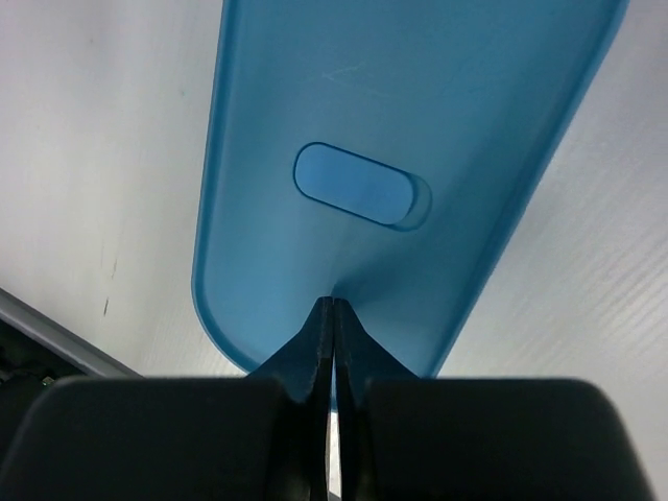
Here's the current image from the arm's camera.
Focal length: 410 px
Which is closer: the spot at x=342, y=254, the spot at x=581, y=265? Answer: The spot at x=342, y=254
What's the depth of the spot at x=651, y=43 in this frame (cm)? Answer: Approx. 13.0 cm
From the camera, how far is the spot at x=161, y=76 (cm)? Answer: Approx. 18.8 cm
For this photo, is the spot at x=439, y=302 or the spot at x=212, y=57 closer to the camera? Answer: The spot at x=439, y=302
